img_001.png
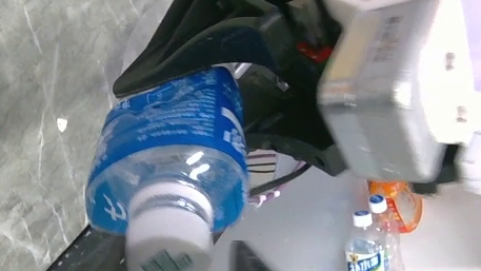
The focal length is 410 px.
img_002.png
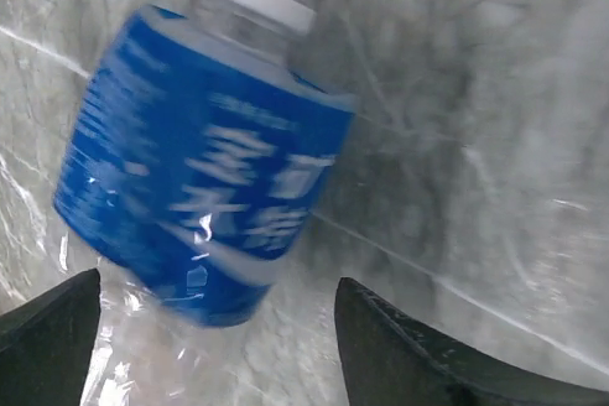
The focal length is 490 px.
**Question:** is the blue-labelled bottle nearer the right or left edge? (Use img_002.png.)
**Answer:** left

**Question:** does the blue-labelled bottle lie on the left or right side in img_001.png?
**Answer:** left

